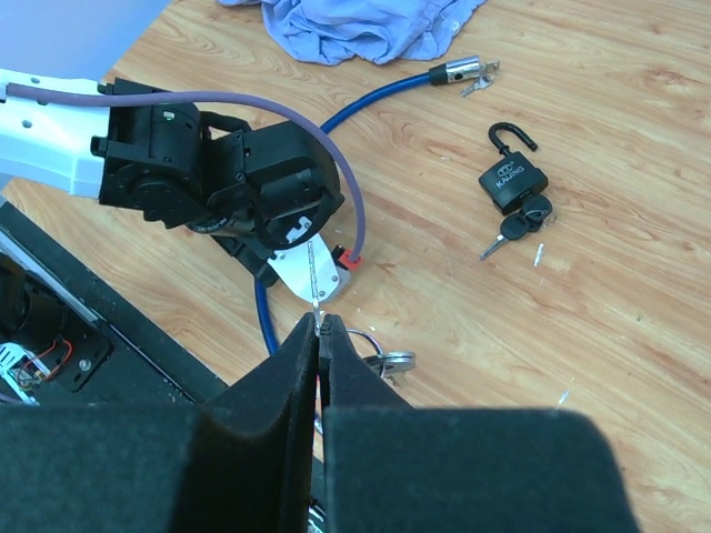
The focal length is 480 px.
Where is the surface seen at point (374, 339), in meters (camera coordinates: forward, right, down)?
(0.500, 0.020, 0.076)

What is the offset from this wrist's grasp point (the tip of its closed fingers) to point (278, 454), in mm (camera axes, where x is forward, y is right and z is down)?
(-93, 1, 4)

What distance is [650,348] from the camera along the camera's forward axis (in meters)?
0.44

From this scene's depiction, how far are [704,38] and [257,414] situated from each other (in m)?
0.69

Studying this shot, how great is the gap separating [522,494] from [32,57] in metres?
0.89

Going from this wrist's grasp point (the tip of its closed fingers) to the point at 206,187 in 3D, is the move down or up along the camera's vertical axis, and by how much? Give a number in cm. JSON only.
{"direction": "up", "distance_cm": 7.7}

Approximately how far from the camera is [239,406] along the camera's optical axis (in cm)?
7.8

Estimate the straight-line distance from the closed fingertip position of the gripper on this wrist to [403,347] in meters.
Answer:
0.35

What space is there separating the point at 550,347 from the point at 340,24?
47.8 cm

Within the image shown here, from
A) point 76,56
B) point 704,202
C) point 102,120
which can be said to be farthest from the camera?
point 76,56

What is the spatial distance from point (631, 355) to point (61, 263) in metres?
0.69

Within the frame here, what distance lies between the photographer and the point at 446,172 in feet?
1.82

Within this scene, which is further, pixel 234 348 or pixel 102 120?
pixel 234 348

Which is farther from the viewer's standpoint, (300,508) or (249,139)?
(249,139)

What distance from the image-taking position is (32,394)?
569mm

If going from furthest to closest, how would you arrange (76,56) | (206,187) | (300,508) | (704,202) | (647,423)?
1. (76,56)
2. (704,202)
3. (647,423)
4. (206,187)
5. (300,508)

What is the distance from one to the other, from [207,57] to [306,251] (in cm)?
43.6

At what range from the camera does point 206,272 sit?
1.895 feet

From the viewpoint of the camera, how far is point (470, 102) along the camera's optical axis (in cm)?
58.4

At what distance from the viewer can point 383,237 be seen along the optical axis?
0.54 metres

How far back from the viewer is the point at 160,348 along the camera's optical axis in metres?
0.56

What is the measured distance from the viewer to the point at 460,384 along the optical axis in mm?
465

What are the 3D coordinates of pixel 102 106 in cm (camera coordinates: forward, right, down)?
(29.7, -16.1, -10.3)

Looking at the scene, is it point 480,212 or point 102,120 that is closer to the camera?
point 102,120

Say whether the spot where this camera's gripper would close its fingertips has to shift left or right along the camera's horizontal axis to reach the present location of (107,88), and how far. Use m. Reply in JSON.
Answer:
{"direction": "left", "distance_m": 0.152}

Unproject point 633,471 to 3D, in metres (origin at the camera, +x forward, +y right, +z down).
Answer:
(0.408, 0.236, 0.174)

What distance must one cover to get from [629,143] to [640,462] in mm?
323
